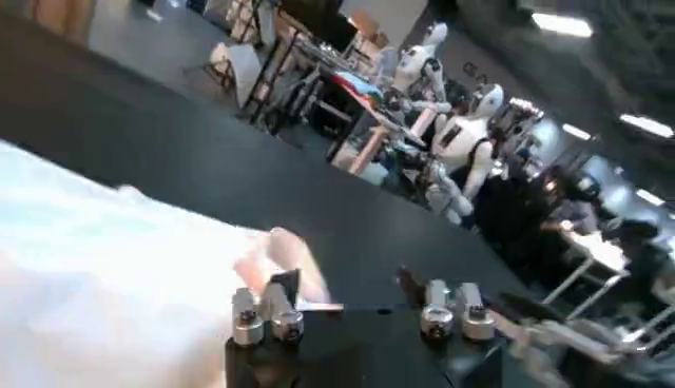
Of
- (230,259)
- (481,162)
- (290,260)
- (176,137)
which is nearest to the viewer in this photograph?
(230,259)

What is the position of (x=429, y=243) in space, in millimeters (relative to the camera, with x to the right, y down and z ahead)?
(177, 91, 649)

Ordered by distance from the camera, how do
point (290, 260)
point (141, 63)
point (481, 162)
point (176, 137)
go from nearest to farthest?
point (290, 260) → point (176, 137) → point (481, 162) → point (141, 63)

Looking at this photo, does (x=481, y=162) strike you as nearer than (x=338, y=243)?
No

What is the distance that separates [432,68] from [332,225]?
110.55 inches

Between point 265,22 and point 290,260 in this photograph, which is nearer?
point 290,260

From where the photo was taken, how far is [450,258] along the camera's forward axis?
648mm

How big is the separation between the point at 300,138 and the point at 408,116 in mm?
1165

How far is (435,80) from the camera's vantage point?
9.687 feet

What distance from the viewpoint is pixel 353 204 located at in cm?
59.0

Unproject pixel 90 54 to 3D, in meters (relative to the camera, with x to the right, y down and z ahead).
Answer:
(-0.345, -0.197, 0.486)

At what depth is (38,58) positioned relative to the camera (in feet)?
1.341

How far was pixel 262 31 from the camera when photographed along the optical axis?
3.737m

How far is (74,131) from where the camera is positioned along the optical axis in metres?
0.340

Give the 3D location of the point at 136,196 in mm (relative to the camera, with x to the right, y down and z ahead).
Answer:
(-170, 2, 296)

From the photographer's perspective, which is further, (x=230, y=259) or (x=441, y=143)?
(x=441, y=143)

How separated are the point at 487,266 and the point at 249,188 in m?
0.548

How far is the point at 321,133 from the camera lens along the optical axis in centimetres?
414.1

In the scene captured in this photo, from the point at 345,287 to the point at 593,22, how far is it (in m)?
6.455

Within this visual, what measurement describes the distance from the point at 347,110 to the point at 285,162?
3891mm

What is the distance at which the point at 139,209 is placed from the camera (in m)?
0.286

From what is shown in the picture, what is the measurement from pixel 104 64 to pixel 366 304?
1.577 ft

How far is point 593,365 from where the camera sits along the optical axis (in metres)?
0.230
